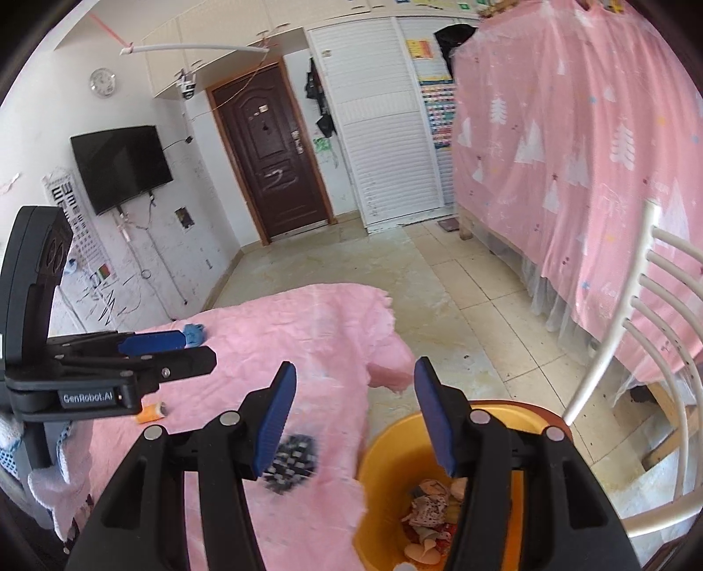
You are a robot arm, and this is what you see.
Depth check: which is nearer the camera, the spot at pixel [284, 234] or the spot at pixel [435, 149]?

The spot at pixel [435, 149]

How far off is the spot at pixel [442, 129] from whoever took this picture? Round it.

About 2.0 m

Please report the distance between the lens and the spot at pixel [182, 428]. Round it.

About 0.2 m

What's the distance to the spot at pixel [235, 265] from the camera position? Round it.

About 2.7 m

